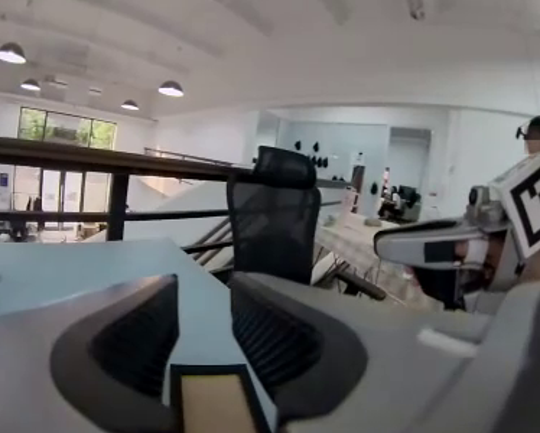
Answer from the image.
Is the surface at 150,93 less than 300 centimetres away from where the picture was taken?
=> no
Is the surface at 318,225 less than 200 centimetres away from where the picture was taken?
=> yes
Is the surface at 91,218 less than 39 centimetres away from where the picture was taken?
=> no
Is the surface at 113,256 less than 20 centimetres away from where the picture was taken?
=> no
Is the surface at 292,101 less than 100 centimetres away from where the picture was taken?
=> no
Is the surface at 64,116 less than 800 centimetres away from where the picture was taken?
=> yes
